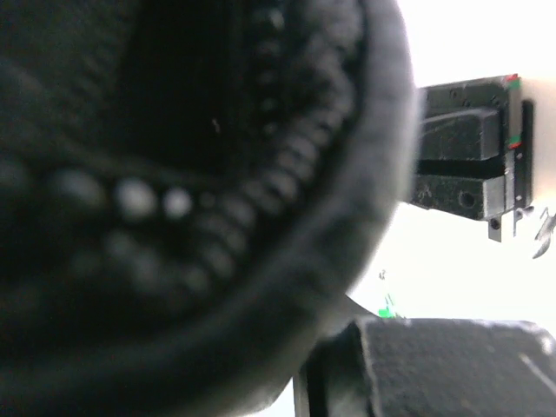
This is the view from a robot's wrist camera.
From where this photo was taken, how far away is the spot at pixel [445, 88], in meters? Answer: 0.166 m
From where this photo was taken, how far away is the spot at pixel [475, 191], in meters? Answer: 0.152 m
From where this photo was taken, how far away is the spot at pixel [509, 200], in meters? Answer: 0.152 m
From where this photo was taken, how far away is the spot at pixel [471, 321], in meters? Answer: 0.034 m
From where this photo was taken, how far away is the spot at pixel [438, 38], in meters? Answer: 0.610 m
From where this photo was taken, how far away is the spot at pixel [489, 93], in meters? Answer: 0.146 m
